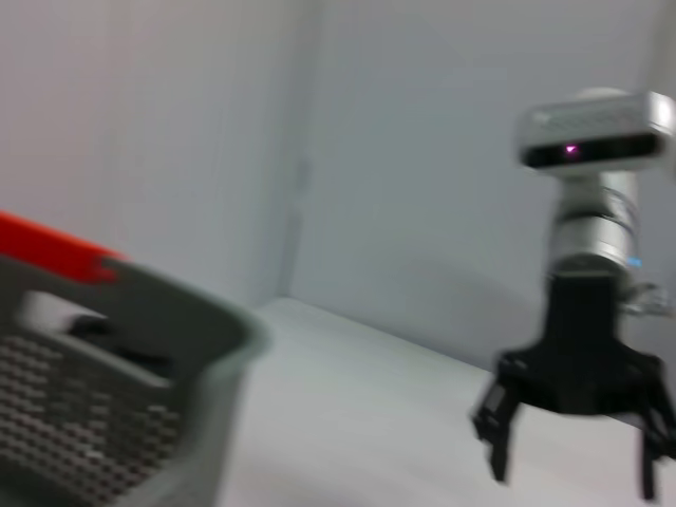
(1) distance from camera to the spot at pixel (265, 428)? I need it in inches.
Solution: 23.5 in
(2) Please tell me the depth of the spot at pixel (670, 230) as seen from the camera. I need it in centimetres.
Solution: 77.6 cm
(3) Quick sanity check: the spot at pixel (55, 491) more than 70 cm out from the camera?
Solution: no
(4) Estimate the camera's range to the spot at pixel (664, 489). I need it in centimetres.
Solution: 66.7 cm
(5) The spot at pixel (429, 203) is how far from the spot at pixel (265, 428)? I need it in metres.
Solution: 0.412 m
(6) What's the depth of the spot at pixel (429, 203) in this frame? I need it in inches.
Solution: 34.5 in
